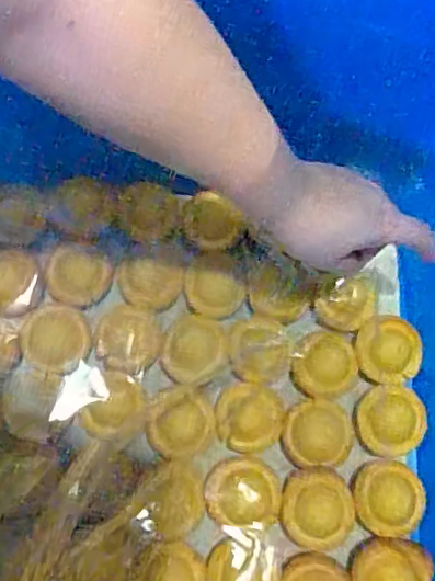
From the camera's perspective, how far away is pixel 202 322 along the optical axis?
633 mm

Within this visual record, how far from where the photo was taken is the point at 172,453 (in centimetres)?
60.4

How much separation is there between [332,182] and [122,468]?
318 millimetres

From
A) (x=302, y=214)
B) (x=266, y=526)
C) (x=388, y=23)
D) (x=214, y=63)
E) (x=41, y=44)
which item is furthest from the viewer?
(x=266, y=526)

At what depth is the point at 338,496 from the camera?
1.947 ft

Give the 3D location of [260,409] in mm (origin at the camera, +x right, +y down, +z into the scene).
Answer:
(39, 110, 618)

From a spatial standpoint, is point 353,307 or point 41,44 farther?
point 353,307

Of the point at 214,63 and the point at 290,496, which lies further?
the point at 290,496

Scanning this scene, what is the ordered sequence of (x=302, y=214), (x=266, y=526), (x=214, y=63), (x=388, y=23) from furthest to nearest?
(x=266, y=526), (x=302, y=214), (x=388, y=23), (x=214, y=63)

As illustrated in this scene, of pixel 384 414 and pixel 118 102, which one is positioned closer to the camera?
pixel 118 102

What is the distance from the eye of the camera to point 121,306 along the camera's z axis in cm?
62.8

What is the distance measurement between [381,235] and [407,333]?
0.164 meters

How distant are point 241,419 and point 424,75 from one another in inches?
13.31

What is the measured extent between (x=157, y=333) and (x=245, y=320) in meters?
0.086

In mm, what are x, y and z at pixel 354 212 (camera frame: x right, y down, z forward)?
(101, -58, 480)

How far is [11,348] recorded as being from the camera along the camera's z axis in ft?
1.971

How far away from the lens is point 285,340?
2.049ft

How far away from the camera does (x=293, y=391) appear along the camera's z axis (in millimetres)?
618

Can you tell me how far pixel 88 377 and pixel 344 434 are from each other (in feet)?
0.790

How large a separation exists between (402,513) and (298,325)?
18.5 cm

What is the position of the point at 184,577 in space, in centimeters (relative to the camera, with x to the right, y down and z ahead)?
(-2.8, 24.3, 57.4)

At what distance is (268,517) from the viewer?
23.11 inches

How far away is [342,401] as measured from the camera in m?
0.620
